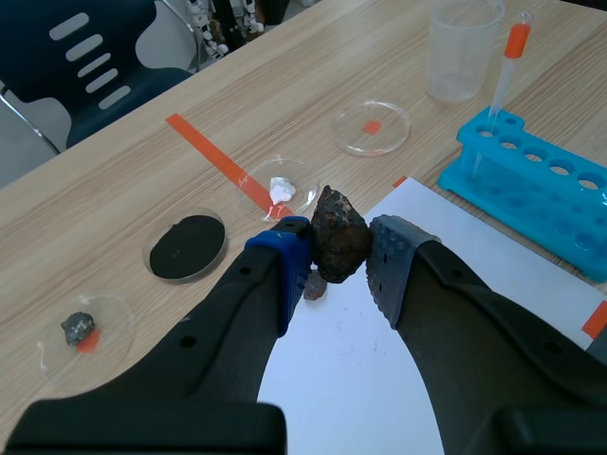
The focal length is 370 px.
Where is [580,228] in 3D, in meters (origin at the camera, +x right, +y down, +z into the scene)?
(0.235, -0.005, 0.316)

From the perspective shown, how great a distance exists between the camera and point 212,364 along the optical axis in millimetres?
73

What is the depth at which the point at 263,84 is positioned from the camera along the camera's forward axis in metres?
0.54

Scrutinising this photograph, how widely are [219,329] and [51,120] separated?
1462 millimetres

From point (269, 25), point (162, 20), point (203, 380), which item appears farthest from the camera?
point (269, 25)

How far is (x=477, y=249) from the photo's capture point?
0.34 meters

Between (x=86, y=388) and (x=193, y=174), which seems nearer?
(x=86, y=388)

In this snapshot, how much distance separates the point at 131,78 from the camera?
1130 millimetres

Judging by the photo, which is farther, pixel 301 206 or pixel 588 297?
pixel 301 206

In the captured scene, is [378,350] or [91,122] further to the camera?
[91,122]

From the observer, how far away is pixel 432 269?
0.10 meters

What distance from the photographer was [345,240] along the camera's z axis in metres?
0.13

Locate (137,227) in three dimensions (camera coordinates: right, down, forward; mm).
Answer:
(-188, -7, 413)

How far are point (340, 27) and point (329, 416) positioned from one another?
0.57m

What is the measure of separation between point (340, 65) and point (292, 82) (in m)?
0.07

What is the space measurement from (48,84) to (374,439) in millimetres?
1108

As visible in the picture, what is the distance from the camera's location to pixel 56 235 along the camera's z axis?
0.42m

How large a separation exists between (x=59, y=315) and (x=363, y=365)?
0.973ft

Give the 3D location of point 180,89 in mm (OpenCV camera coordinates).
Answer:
(-191, -219, 561)

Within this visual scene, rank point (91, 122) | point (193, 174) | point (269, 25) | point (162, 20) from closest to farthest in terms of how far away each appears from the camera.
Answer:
point (193, 174) < point (91, 122) < point (162, 20) < point (269, 25)

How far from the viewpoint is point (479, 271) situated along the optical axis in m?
0.33

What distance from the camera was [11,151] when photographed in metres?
1.22

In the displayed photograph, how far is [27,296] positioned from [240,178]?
253 millimetres
